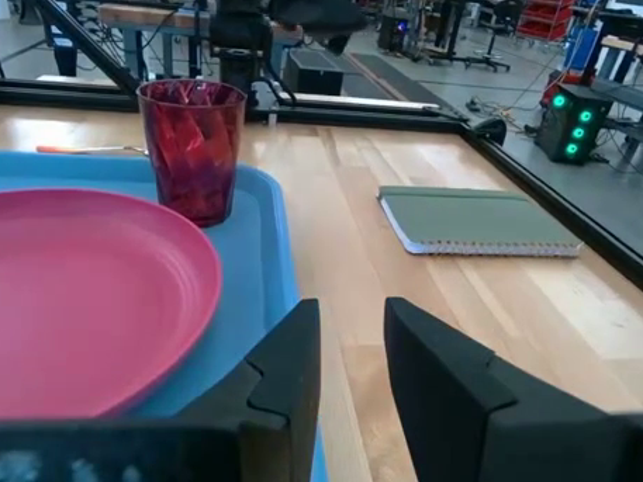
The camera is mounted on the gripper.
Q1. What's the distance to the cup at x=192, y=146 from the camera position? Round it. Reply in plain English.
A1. The distance from the camera to the cup at x=192, y=146 is 0.37 meters.

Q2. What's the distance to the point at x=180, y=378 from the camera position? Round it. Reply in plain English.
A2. The distance from the camera to the point at x=180, y=378 is 0.26 meters.

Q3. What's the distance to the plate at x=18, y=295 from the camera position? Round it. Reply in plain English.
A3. The distance from the camera to the plate at x=18, y=295 is 0.30 meters.

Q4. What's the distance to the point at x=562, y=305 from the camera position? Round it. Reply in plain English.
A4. The distance from the camera to the point at x=562, y=305 is 0.38 meters.

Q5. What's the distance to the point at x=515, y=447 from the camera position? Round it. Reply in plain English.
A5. The distance from the camera to the point at x=515, y=447 is 0.05 meters.

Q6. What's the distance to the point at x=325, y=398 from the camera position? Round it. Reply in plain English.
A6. The distance from the camera to the point at x=325, y=398 is 0.27 meters.

